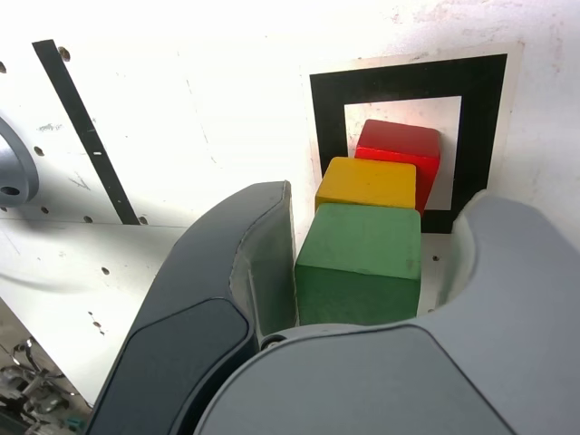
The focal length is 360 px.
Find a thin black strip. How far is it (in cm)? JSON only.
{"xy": [45, 49], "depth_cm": 23.9}
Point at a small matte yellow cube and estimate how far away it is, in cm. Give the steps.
Location: (363, 181)
Edge pixels: (322, 182), (415, 182)
Apparent size = 415 − 322 = 93 px
Real size ≈ 4.0 cm
Depth = focal length × real size / apparent size = 360 × 4.0 / 93 = 15.5 cm
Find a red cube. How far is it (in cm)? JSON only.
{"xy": [385, 140], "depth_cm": 17.9}
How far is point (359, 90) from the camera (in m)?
0.20
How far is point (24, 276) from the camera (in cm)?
42.8
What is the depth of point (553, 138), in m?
0.18
